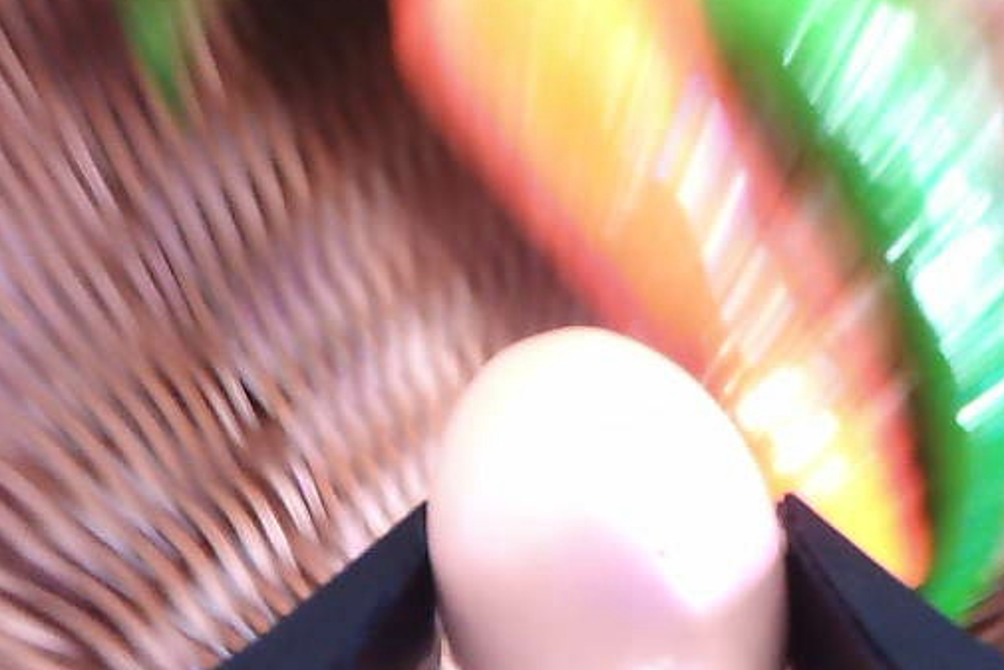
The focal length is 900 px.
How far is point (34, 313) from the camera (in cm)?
14.9
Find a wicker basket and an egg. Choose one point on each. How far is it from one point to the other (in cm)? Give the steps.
Wicker basket: at (235, 309), depth ≈ 17.1 cm
Egg: at (607, 547), depth ≈ 8.5 cm
Offset in the image plane ≈ 7.5 cm
Depth offset = 17.1 - 8.5 = 8.6 cm
Distance = sqrt(offset in the image plane^2 + depth offset^2) = sqrt(7.5^2 + 8.6^2) = 11.4 cm
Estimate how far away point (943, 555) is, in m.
0.181
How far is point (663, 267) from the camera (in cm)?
14.9
